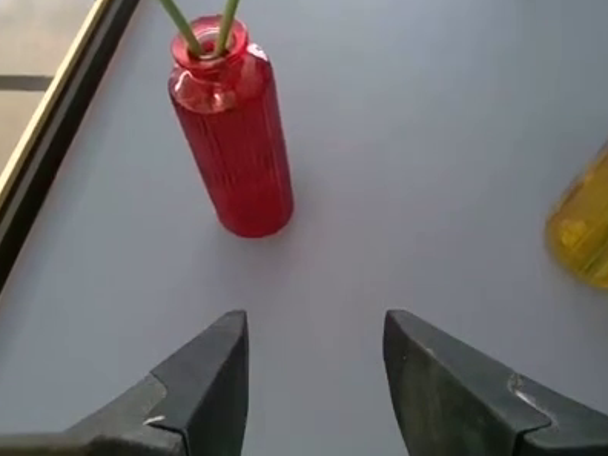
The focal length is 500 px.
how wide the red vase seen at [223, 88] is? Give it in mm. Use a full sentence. Side to side, the width of the red vase seen at [223, 88] is about 48 millimeters.
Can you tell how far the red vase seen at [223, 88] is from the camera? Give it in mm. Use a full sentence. Relative to the camera, the red vase seen at [223, 88] sits at a depth of 227 millimeters.
